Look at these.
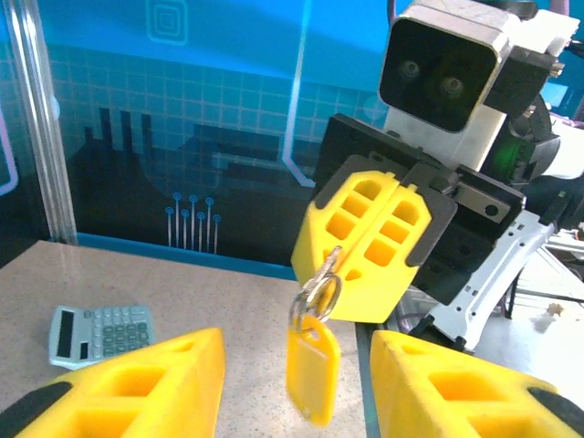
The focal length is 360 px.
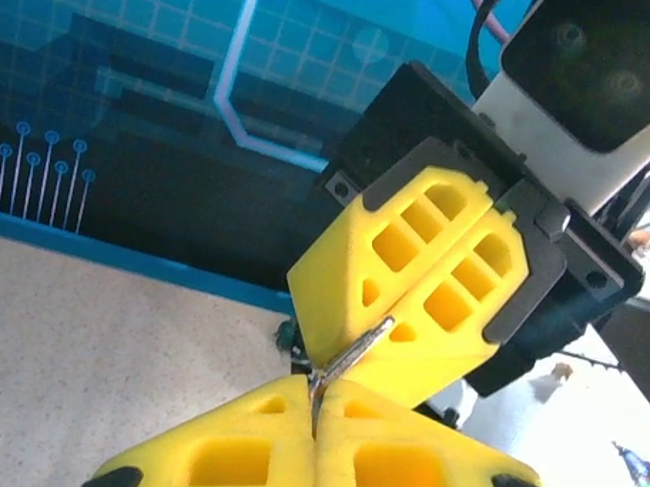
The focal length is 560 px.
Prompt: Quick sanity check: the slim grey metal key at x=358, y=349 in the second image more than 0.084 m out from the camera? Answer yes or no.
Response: yes

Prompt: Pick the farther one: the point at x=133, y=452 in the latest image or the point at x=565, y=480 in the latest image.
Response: the point at x=565, y=480 in the latest image

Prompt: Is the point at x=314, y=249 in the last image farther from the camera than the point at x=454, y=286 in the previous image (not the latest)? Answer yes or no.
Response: no

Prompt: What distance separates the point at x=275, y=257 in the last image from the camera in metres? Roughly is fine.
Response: 0.82 m

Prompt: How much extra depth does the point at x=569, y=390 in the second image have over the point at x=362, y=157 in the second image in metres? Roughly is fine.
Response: 0.72 m

